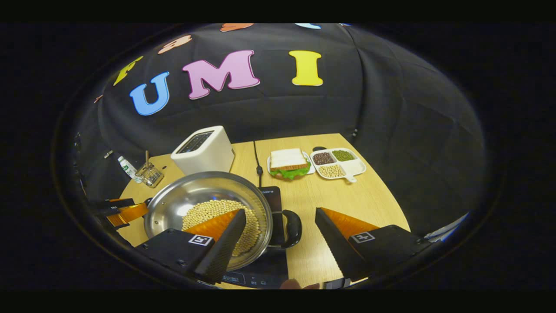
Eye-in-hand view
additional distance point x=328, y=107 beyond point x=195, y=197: 0.384m
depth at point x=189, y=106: 0.487m
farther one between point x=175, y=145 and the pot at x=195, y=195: point x=175, y=145
